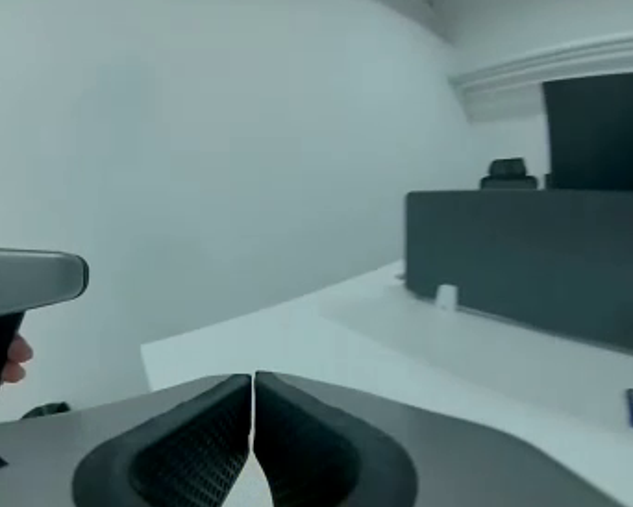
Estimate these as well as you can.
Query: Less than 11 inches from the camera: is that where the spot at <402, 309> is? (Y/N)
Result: N
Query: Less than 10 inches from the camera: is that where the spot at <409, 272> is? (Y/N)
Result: N
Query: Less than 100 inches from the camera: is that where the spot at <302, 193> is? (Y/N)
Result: Y
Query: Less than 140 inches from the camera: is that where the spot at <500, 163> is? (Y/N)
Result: Y
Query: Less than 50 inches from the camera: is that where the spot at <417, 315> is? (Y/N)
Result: Y
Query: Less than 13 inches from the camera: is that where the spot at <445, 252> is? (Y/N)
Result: N
